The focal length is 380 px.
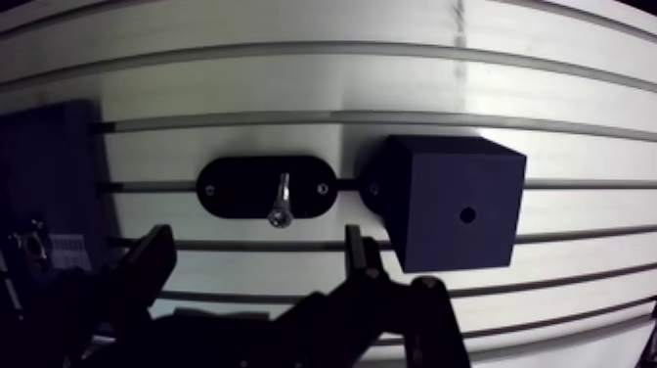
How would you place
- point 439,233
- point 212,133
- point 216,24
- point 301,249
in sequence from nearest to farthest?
1. point 439,233
2. point 216,24
3. point 212,133
4. point 301,249

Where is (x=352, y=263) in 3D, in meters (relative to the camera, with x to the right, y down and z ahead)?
(0.010, 0.026, 0.136)

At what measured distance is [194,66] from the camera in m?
0.25

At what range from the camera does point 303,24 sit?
243 millimetres

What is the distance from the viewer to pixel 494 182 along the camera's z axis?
206 mm

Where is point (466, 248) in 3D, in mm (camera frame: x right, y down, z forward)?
(87, 33, 217)

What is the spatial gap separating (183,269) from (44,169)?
0.16 metres

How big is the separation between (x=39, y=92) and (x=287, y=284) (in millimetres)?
278

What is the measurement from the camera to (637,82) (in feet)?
0.84

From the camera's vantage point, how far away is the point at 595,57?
24.6cm

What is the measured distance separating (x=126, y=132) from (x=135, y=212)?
67 millimetres

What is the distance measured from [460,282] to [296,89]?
210 mm

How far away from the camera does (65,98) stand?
9.91 inches

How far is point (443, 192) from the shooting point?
0.21 metres

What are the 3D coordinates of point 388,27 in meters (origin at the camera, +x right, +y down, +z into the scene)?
(0.045, -0.117, 0.243)

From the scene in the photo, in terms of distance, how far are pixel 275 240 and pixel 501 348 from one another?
255mm

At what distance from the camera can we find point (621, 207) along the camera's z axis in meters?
0.29

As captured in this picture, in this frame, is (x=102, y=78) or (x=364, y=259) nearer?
(x=364, y=259)

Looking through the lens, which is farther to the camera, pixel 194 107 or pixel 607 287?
pixel 607 287

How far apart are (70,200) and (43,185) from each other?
3.5 centimetres

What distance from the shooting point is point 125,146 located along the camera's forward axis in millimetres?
266

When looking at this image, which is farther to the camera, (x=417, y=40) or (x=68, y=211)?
(x=68, y=211)

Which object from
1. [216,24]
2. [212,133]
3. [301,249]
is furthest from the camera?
[301,249]
